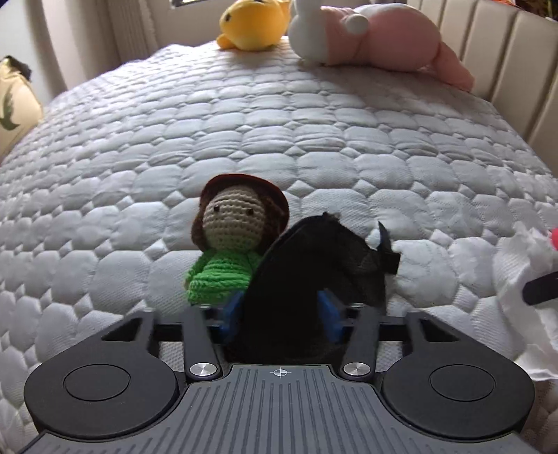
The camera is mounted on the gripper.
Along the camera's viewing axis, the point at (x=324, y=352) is 14.0 centimetres out.
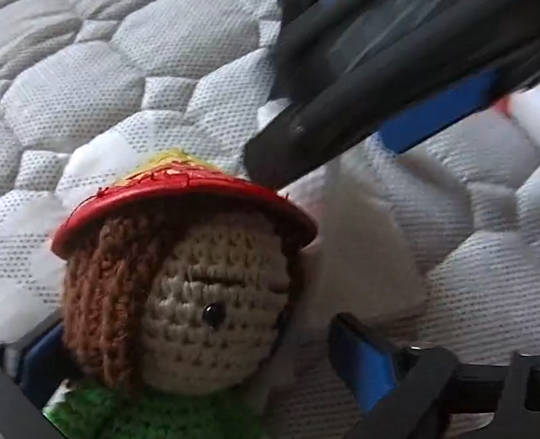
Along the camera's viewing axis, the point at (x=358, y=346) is 12.7 centimetres out.
